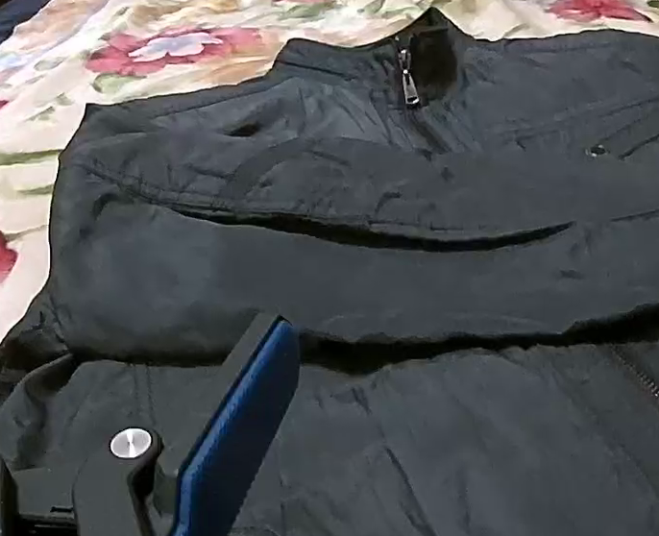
The camera is separated from point (x=553, y=322) by 22 cm.
Taking depth into account, point (x=46, y=80) and point (x=553, y=322) are 60 cm apart.
By my estimate, point (x=361, y=163) is 34 cm from the camera.
